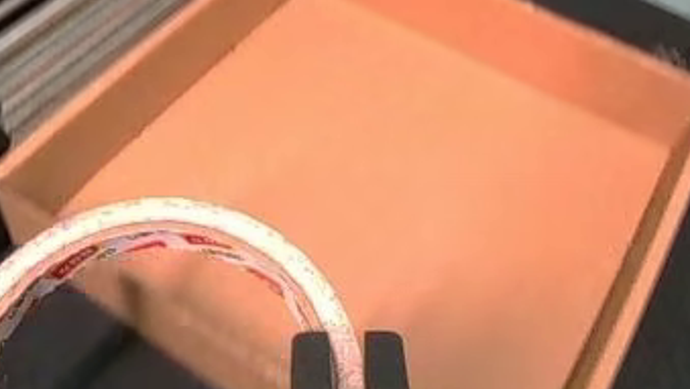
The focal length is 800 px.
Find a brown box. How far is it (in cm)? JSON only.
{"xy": [483, 168], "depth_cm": 32.9}
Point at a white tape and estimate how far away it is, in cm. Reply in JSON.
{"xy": [106, 235], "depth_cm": 19.1}
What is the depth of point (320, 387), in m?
0.16
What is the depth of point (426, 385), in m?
0.27
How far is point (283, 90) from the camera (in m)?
0.35
